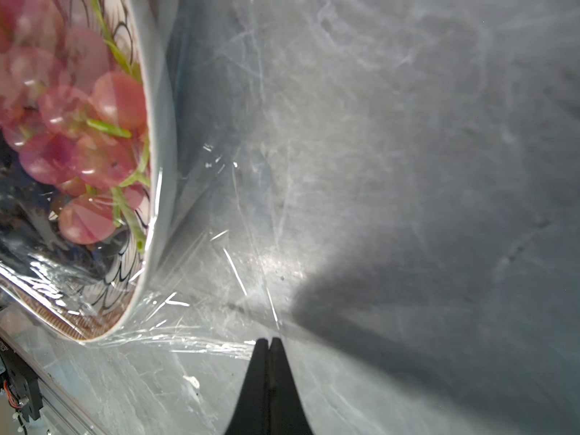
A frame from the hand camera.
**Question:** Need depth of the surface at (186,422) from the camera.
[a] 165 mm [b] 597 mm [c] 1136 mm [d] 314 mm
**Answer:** a

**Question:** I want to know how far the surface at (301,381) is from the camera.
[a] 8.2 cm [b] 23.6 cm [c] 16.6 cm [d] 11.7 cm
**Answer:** d

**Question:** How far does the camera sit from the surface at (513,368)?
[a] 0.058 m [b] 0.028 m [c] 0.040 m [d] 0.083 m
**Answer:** d

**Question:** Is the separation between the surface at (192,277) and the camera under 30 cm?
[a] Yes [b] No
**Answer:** a

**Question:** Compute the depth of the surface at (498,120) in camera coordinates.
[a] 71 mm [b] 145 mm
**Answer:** a

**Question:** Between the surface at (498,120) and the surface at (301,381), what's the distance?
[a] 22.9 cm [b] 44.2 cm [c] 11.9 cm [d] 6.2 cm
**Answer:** c

